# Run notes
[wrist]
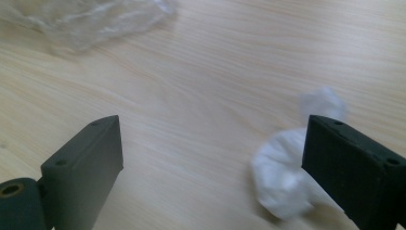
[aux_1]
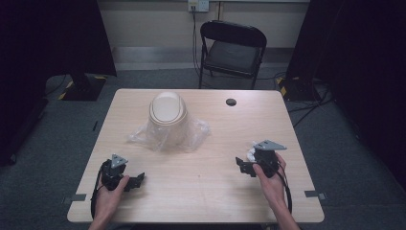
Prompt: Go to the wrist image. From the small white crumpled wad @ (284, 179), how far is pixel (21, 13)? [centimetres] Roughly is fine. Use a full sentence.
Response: The Euclidean distance from the small white crumpled wad @ (284, 179) to pixel (21, 13) measures 29 centimetres.

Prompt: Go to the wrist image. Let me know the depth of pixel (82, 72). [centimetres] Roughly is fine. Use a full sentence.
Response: By my estimate, pixel (82, 72) is 22 centimetres from the camera.

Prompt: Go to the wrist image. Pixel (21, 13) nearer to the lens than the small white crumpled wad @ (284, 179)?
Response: No

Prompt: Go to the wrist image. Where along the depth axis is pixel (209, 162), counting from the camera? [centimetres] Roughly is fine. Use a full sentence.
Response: The depth at pixel (209, 162) is 17 centimetres.

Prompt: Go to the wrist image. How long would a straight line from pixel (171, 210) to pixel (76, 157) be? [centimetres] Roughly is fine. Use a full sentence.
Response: Measured in 3D, the distance from pixel (171, 210) to pixel (76, 157) is 10 centimetres.

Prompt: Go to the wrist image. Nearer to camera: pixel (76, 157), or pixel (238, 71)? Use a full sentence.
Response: Pixel (76, 157) and pixel (238, 71) differ in depth, and the closer of them is pixel (76, 157).

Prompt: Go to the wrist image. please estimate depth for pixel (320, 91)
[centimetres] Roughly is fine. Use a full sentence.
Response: The z-distance from the camera to pixel (320, 91) is 19 centimetres.

